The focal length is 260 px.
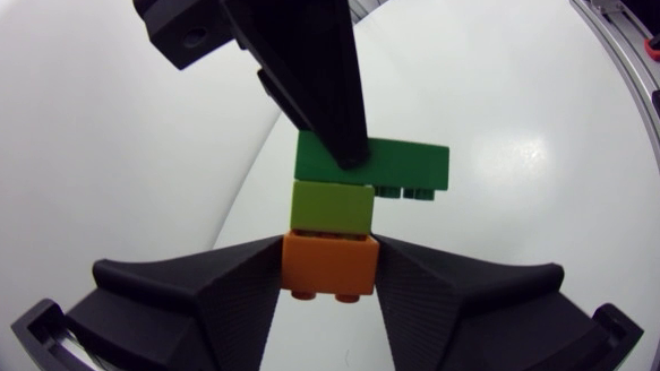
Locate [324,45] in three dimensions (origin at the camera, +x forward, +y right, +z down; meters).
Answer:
(0.084, -0.002, -0.051)

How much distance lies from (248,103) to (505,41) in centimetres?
73.3

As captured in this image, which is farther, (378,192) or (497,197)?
(497,197)

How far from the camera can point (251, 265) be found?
6.1 cm

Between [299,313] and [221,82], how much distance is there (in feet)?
2.31

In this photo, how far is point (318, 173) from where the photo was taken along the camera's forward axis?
9.5 cm

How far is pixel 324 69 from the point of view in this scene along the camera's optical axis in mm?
86

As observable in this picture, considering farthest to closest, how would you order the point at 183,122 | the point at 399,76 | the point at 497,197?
the point at 183,122 > the point at 399,76 > the point at 497,197

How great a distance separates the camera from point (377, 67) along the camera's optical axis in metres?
0.52

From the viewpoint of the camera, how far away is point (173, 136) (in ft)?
2.00

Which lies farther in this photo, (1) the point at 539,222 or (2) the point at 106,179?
(2) the point at 106,179

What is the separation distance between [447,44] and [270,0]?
1.428 ft

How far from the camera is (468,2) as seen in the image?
39.9 centimetres

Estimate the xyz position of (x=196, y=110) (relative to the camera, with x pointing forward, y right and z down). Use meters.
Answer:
(0.657, -0.391, -0.216)

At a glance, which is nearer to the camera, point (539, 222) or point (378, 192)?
point (378, 192)

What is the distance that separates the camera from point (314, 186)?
9.4 centimetres

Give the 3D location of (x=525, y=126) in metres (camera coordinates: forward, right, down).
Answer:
(0.216, 0.215, -0.061)

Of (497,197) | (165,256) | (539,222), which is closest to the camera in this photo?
(539,222)

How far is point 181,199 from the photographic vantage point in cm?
62.3

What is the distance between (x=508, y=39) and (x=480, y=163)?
234 mm

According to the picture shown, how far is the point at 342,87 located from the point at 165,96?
2.368ft

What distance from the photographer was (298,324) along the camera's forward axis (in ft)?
1.01

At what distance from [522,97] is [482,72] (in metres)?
0.09
